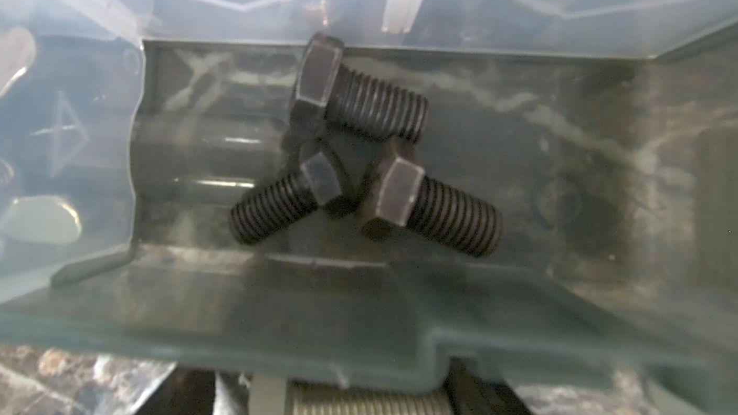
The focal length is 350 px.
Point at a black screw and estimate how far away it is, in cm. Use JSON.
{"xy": [343, 97], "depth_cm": 8.5}
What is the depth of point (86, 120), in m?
0.082
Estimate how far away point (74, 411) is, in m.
0.105
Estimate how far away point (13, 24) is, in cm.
6.3
